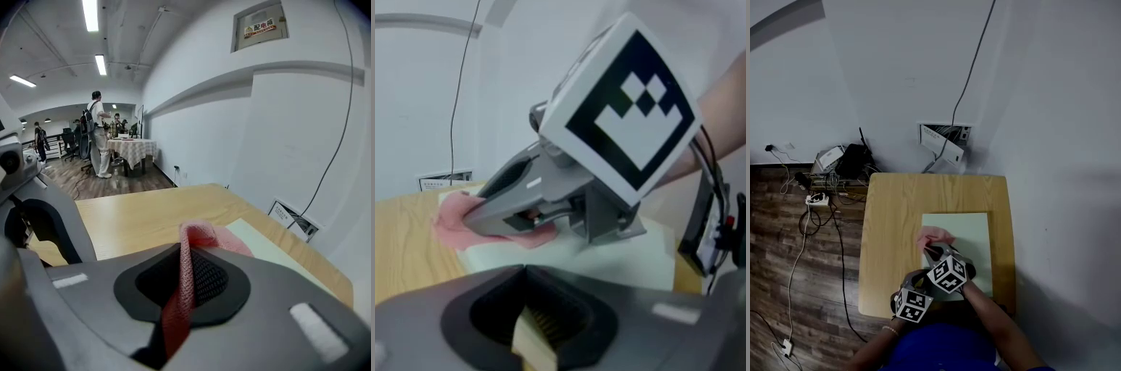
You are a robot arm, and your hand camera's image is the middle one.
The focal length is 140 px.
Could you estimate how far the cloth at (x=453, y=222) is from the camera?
120 millimetres.
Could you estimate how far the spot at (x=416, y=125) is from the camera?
403 millimetres.
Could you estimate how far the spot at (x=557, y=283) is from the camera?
60 millimetres.
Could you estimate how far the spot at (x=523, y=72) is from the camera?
506 millimetres.
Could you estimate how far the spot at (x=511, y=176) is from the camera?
144 millimetres.
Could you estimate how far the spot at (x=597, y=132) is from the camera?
71 millimetres.
